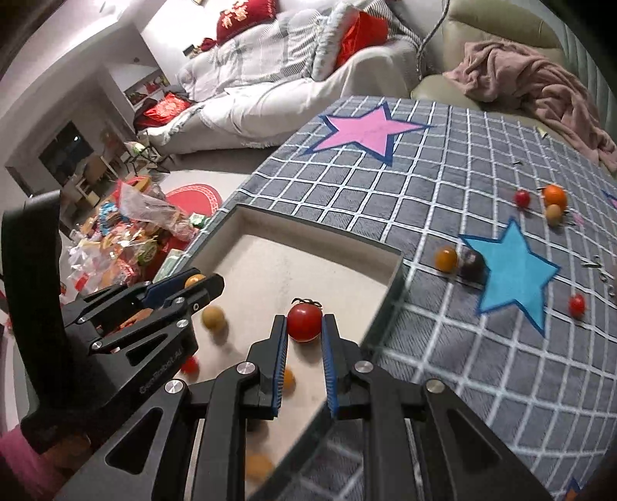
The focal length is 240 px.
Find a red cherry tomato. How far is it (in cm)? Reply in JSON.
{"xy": [303, 317], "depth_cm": 11.4}
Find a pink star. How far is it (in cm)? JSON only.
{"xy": [373, 131], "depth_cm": 35.2}
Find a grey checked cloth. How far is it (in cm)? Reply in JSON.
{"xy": [455, 347], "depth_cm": 15.2}
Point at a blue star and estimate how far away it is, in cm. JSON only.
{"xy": [506, 266], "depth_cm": 16.7}
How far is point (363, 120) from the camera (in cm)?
38.3
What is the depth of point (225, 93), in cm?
146.8
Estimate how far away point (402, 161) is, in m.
0.29
